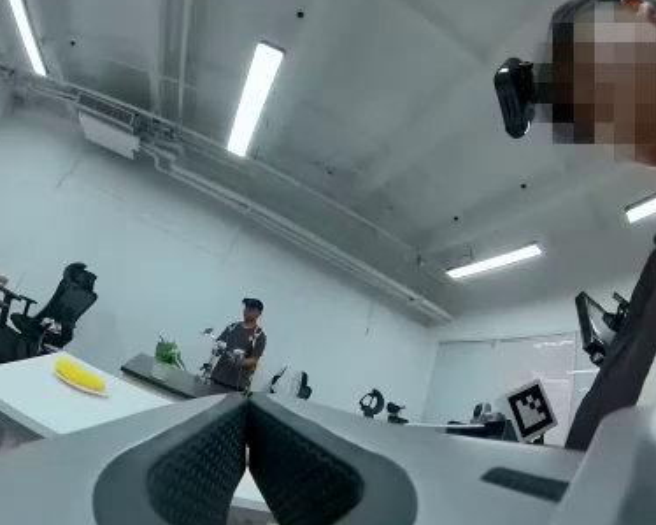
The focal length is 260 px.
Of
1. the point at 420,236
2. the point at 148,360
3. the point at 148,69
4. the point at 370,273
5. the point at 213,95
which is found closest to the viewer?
the point at 148,360

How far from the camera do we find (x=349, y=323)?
4081 millimetres

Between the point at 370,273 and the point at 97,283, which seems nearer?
the point at 97,283

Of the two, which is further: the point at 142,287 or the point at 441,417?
the point at 441,417

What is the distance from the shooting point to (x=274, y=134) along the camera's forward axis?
3187 millimetres

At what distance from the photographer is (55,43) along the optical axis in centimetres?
150.7

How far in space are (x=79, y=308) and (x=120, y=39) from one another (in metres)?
3.096

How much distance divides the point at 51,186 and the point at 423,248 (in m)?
5.836

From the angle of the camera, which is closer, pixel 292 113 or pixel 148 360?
pixel 148 360

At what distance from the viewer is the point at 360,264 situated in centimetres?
364.2

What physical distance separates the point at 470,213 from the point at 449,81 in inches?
74.77

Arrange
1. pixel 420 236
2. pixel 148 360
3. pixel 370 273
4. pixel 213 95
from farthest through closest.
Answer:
1. pixel 420 236
2. pixel 370 273
3. pixel 213 95
4. pixel 148 360

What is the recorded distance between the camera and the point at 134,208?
2.804 m

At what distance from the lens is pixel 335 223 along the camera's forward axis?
421.5cm

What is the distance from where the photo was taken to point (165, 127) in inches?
91.02

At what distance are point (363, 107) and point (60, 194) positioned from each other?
3.977m

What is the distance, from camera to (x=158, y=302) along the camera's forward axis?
274.2 cm

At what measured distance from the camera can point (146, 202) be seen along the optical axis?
2.908 meters

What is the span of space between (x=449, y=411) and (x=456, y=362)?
757mm

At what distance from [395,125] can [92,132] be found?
3.833 meters

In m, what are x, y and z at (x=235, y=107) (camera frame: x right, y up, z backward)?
(-1.024, 1.917, -2.843)

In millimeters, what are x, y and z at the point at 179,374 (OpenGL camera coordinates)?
(-902, -737, -1430)

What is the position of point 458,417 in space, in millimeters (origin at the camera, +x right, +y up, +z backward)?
(2033, -2208, -3671)
